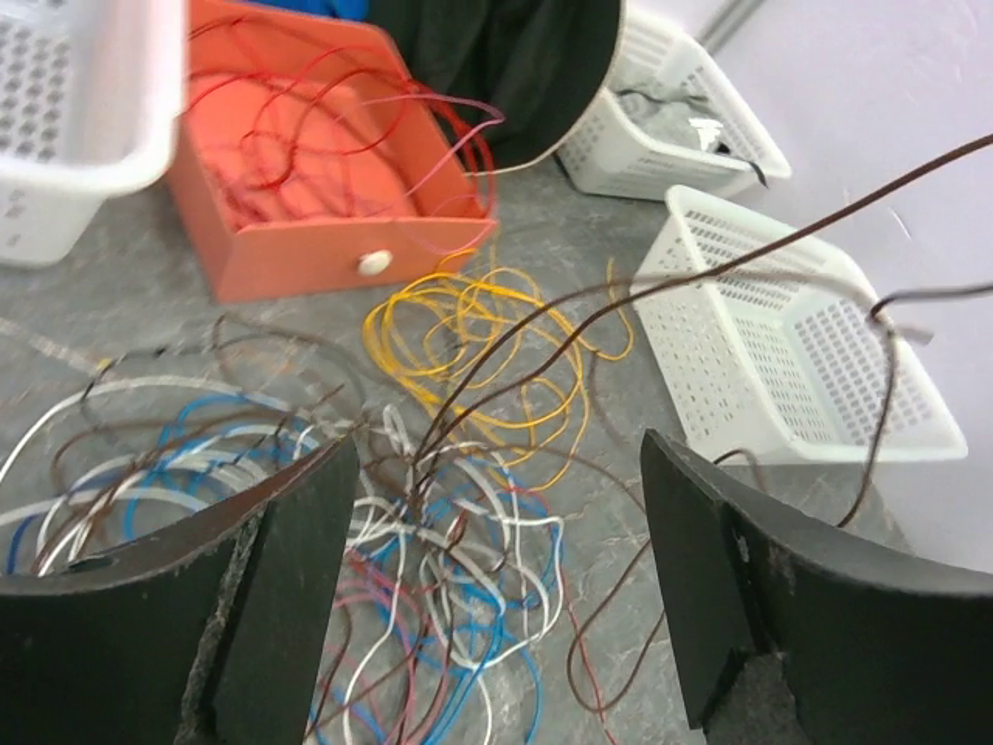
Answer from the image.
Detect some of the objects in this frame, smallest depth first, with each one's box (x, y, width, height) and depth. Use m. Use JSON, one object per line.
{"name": "blue cable", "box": [123, 394, 183, 146], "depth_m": 0.304}
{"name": "white plastic basket", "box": [0, 0, 188, 265], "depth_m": 0.341}
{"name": "red cable", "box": [188, 16, 307, 214], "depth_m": 0.420}
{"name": "yellow cable", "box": [362, 244, 273, 222], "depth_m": 0.455}
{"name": "black fabric bag", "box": [368, 0, 254, 169], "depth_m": 0.513}
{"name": "white plastic basket", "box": [559, 8, 232, 192], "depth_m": 0.588}
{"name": "white plastic basket", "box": [635, 188, 332, 275], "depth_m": 0.691}

